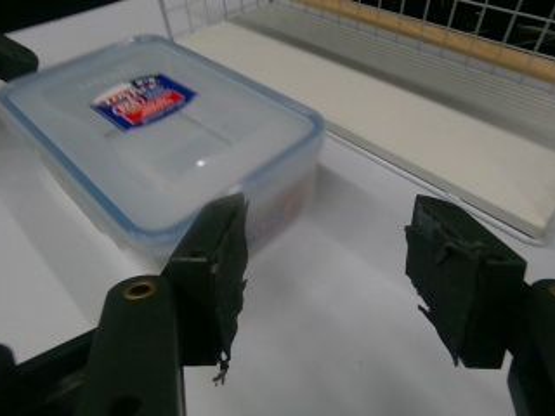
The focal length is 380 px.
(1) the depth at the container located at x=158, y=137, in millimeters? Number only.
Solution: 205
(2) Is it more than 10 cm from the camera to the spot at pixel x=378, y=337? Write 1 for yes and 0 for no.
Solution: 1
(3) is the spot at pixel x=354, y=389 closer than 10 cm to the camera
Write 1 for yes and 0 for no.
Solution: 0
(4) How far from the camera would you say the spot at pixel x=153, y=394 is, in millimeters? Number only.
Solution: 49
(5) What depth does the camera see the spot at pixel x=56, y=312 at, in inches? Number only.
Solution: 8.5
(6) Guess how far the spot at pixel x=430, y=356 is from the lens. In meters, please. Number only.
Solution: 0.187
